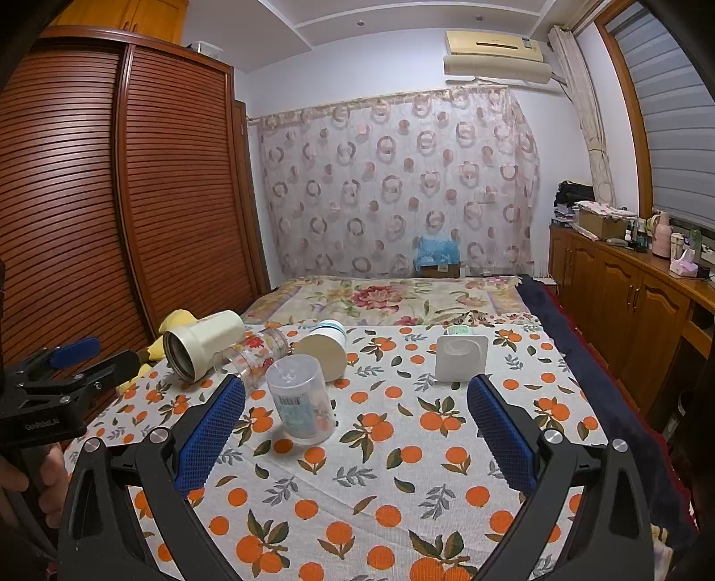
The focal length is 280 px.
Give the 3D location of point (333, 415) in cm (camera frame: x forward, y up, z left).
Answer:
(27.1, -12.1, 2.4)

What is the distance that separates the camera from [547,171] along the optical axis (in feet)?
5.312

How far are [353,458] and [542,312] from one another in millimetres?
1069

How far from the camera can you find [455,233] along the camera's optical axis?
2.028 m

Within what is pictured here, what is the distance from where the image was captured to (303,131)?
6.470 feet

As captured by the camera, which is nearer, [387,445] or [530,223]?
[387,445]

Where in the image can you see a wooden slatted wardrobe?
(112, 201)

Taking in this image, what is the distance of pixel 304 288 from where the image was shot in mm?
1511

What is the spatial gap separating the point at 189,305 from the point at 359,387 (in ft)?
3.244

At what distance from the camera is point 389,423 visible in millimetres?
271

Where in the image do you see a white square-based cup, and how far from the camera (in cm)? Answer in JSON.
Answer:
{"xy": [460, 358], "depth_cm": 30.9}

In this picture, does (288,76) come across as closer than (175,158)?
No

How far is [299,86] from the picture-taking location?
1822 millimetres

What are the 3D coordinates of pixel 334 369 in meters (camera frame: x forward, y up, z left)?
(0.345, -0.088, 0.028)

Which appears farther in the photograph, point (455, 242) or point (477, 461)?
point (455, 242)

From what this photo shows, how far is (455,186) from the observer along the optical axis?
1896 mm

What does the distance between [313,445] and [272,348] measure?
166 mm

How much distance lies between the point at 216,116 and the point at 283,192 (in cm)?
117.6

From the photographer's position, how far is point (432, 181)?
6.331ft
